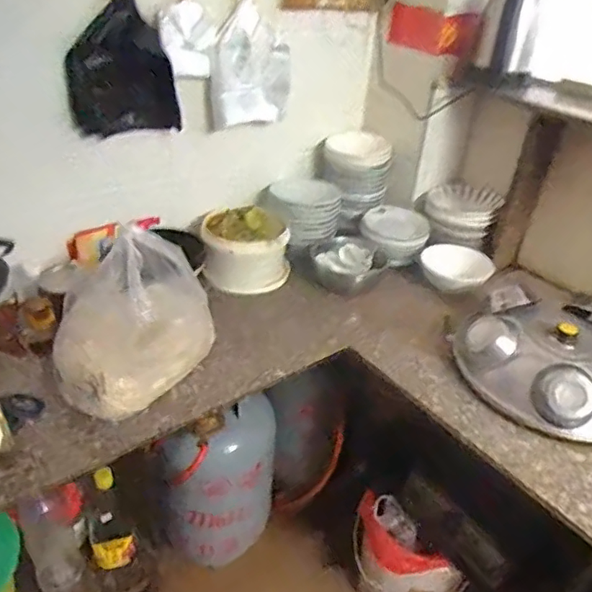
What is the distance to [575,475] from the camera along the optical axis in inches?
36.63

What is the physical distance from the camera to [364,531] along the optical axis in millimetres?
1389

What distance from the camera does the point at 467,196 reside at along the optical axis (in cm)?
152.8

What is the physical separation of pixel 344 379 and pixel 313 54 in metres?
0.827

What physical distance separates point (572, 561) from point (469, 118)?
1050mm

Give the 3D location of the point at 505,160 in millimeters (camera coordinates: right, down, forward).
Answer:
(533, -346, 1433)

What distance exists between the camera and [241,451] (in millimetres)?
1413

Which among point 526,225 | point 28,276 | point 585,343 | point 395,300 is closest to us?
point 585,343

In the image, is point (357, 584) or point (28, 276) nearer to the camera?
point (28, 276)

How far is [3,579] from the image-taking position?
2.830 ft

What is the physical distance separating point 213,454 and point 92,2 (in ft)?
3.229

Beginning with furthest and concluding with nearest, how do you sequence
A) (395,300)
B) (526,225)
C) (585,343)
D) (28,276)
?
(526,225), (395,300), (28,276), (585,343)

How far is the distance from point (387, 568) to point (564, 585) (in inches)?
15.37

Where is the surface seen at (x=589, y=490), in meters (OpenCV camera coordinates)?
(0.473, 0.314, 0.906)

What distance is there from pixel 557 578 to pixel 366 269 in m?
0.823

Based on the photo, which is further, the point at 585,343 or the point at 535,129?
the point at 535,129

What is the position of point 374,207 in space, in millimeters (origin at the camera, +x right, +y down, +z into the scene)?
(212, -237, 1511)

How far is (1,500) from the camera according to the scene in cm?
85.7

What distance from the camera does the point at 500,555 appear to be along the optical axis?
52.05 inches

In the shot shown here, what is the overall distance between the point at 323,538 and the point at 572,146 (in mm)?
1190

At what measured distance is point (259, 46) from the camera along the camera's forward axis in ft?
3.795

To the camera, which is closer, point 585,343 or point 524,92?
point 585,343

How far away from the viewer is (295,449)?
1.596 meters
